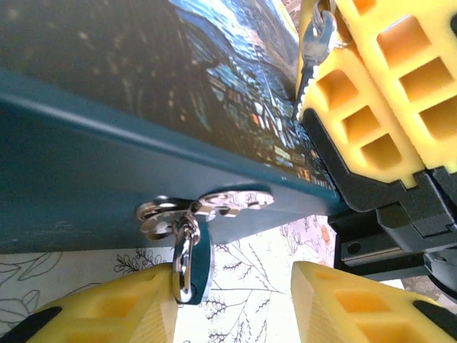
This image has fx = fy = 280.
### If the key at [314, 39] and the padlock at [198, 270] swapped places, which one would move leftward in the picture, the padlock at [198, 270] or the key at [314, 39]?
the key

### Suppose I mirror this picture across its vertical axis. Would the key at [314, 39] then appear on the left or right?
left

